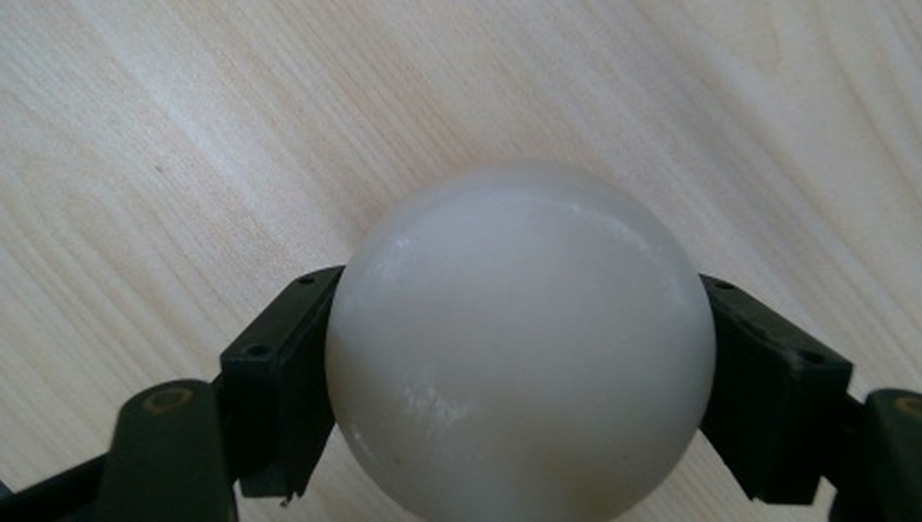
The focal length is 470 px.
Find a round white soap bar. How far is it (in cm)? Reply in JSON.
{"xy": [520, 336], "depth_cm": 7.2}
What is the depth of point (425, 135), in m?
0.124
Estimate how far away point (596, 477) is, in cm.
7.5
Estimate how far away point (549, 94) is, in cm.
12.4
